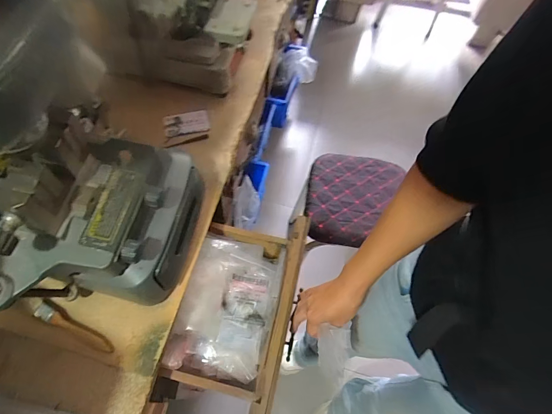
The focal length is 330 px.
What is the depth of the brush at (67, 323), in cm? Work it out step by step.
Edges: (27, 299), (114, 349)
Physical span parallel to the image plane ≈ 14.6 cm
Apparent span = √((114 − 27)² + (349 − 299)²) = 100 px
Distance from the camera = focal length × physical span ÷ apparent span = 330 × 14.6 ÷ 100 = 48.2 cm
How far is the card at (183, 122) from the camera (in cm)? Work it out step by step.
Edges: (163, 127), (209, 120)
Physical span parallel to the image plane ≈ 8.9 cm
Apparent span = √((209 − 163)² + (127 − 120)²) = 47 px
Distance from the camera = focal length × physical span ÷ apparent span = 330 × 8.9 ÷ 47 = 62.5 cm
